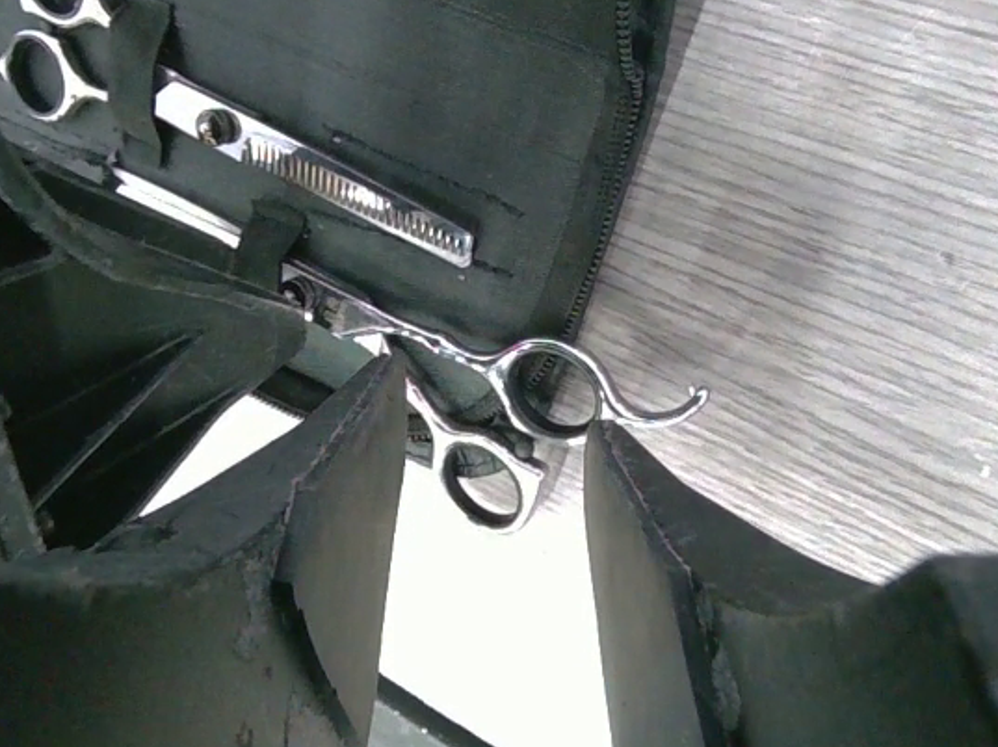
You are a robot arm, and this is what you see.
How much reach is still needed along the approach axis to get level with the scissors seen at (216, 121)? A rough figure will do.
8 cm
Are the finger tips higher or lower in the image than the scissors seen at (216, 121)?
Lower
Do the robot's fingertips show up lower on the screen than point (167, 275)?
Yes
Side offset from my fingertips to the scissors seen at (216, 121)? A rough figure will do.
Left: 7 cm
